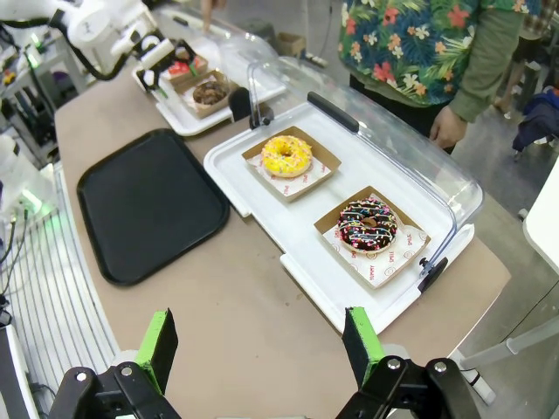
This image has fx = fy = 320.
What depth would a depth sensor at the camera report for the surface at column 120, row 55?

57.2 centimetres

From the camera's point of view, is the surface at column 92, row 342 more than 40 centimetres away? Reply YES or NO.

YES

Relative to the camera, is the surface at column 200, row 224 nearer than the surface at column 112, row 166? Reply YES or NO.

YES

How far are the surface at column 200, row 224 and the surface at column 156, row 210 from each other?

10.0 centimetres

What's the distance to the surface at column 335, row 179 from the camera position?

57.4 centimetres

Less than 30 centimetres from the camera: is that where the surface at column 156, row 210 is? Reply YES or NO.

NO

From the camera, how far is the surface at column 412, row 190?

54.5 centimetres

